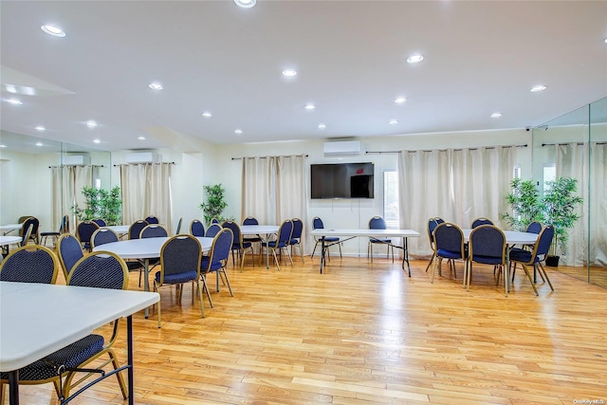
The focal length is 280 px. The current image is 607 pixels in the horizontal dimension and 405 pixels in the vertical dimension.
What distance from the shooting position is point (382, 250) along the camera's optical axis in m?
6.04

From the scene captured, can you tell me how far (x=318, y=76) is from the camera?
9.89 ft

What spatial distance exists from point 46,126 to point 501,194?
8.66 meters

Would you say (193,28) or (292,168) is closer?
(193,28)

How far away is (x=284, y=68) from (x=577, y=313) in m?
4.05

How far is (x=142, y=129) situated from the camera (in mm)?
5246

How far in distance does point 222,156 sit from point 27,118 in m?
3.43

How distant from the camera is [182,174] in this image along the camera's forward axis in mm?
6613

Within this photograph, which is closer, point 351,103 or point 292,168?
point 351,103

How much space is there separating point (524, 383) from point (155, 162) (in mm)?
7679

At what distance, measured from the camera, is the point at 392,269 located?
4906 mm

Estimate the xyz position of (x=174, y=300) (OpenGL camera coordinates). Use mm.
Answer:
(-1622, -1224, -3482)

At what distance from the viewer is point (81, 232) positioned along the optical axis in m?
5.19

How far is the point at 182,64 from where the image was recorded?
2.72 meters

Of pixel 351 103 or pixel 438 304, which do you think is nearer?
pixel 438 304

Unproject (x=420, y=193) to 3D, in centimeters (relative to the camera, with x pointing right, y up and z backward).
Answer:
(246, 18, -584)

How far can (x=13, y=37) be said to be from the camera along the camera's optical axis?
2223 mm

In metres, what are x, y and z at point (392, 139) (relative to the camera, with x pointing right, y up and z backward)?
(1.93, 1.36, -6.04)

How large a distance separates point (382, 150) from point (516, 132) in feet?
8.39

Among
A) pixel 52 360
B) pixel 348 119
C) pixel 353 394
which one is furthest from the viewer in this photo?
pixel 348 119

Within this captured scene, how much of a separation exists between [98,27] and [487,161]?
6285 mm

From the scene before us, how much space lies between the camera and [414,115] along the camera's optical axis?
4480 millimetres

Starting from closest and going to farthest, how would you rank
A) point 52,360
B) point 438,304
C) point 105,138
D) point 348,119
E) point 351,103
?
point 52,360 → point 438,304 → point 351,103 → point 348,119 → point 105,138
